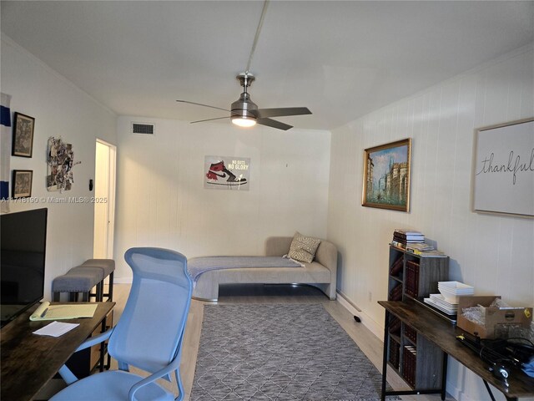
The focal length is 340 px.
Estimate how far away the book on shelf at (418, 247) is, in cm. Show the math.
Endpoints: (406, 247), (434, 248)
True size ≈ 23.7 cm
Apparent size = √((434 - 406)² + (248 - 247)²) = 28 px
Distance from the camera = focal length · true size / apparent size = 340 · 23.7 / 28 = 287.8 cm
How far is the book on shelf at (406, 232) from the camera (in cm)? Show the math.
Endpoints: (394, 231), (422, 233)
True size ≈ 25.6 cm
Apparent size = √((422 - 394)² + (233 - 231)²) = 28 px
Distance from the camera = focal length · true size / apparent size = 340 · 25.6 / 28 = 310.9 cm
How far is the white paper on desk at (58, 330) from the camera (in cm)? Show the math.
Endpoints: (32, 333), (79, 324)
True size ≈ 28.3 cm
Apparent size = √((79 - 32)² + (333 - 324)²) = 48 px
Distance from the camera = focal length · true size / apparent size = 340 · 28.3 / 48 = 200.5 cm
